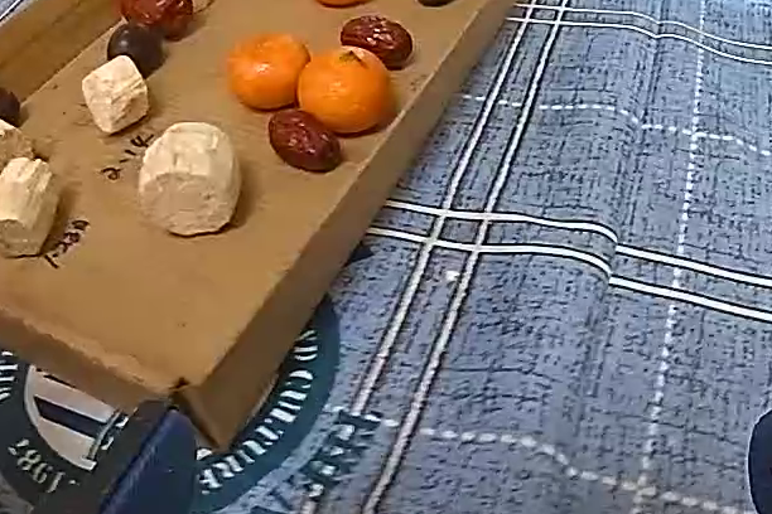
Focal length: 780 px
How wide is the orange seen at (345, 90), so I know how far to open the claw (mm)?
roughly 37mm

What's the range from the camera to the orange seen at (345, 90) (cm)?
roughly 28.1cm

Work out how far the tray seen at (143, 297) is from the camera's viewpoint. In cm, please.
roughly 23.6cm

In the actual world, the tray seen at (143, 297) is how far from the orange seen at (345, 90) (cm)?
roughly 10.5cm

